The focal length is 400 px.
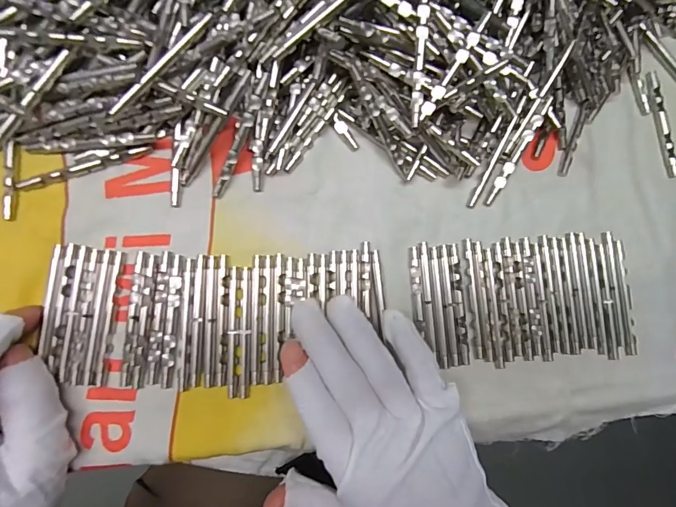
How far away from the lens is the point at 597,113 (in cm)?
24.8

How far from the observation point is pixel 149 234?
0.704 feet

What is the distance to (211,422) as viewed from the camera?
20.9 centimetres

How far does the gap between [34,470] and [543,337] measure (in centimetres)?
26.3

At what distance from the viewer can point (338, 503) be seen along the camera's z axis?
0.194m

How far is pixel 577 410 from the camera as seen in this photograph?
0.237 meters

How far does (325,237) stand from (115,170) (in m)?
0.118

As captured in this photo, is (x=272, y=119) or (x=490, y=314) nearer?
(x=272, y=119)

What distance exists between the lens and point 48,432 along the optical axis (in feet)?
0.599

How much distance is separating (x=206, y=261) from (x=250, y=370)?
63mm

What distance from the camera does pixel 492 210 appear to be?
23.7cm

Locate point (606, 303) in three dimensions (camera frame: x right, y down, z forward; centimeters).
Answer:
(16.0, 3.0, 23.8)

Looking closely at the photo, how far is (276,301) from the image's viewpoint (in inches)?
8.50

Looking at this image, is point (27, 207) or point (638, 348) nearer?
point (27, 207)

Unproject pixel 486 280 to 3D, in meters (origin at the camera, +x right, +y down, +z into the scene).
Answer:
(0.086, 0.015, 0.231)

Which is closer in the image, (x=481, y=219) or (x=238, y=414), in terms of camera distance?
(x=238, y=414)

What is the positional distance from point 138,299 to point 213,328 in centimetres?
4.1

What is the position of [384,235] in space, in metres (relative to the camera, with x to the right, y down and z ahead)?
(0.027, -0.010, 0.229)

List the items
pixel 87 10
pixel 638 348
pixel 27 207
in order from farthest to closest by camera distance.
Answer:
pixel 638 348 > pixel 27 207 > pixel 87 10

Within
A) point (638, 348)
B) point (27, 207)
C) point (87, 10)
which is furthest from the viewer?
point (638, 348)

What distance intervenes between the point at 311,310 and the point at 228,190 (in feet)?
0.264

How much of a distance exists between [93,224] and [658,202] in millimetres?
332

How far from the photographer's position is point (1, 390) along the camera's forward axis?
17.9cm
